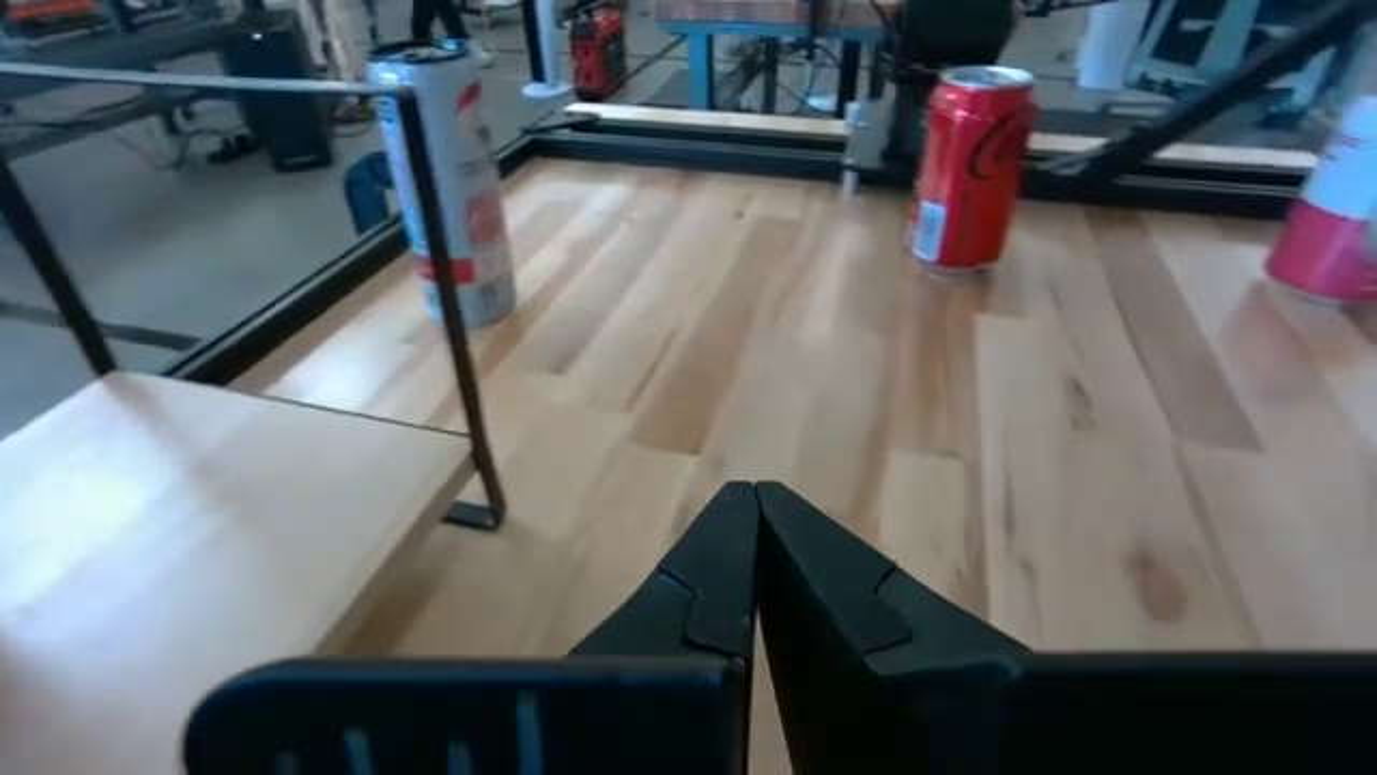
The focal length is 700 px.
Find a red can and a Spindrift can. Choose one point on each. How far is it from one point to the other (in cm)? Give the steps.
Red can: at (982, 110), depth ≈ 41.2 cm
Spindrift can: at (437, 72), depth ≈ 35.2 cm
Gap in the image plane ≈ 30.2 cm
Depth gap = 41.2 - 35.2 = 6.0 cm
Straight-line distance = √(gap in the image plane² + depth gap²) = √(30.2² + 6.0²) = 30.8 cm
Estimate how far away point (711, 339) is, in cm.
42.2
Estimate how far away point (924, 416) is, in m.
0.36
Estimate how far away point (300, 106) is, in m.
3.20
